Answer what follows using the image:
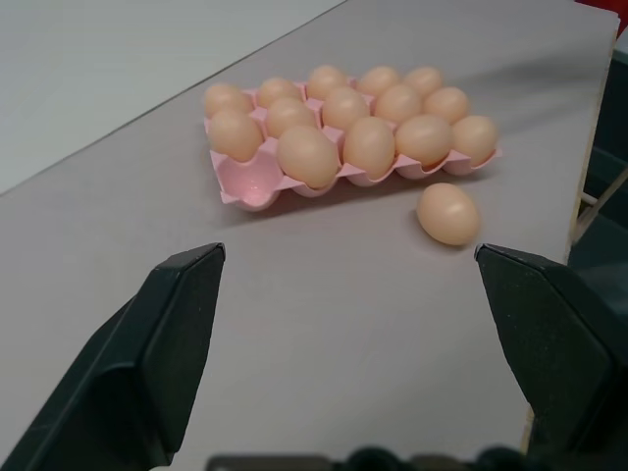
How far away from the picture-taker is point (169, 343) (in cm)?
6.6

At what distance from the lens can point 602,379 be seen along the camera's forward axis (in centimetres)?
6.0

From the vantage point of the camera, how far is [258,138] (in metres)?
0.291

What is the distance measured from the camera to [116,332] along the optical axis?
63 mm

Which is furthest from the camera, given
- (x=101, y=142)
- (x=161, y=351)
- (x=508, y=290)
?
(x=101, y=142)

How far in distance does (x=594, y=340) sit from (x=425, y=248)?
0.681ft

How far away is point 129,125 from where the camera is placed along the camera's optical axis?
0.349m

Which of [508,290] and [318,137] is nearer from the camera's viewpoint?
[508,290]

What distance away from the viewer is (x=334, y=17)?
22.00 inches

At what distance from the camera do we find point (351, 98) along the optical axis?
1.009 feet

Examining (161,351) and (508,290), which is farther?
(508,290)

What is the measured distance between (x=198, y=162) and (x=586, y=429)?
1.007 ft

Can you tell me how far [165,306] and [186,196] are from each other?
0.238 metres

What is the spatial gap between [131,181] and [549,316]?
0.299 m

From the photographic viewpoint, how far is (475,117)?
1.015 feet

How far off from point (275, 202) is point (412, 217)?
0.339 ft

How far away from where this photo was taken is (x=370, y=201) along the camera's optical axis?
0.298 m

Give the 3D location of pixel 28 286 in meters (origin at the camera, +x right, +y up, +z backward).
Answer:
(-0.174, -0.030, -0.231)

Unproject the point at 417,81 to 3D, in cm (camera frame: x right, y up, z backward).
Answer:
(9.5, 14.4, -35.5)

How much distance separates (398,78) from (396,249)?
7.00 inches

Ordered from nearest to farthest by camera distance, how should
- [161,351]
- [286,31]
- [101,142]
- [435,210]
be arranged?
[161,351] < [435,210] < [101,142] < [286,31]

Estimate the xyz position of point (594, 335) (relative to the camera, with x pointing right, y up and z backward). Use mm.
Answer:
(46, -16, -63)

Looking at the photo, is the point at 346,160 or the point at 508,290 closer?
the point at 508,290
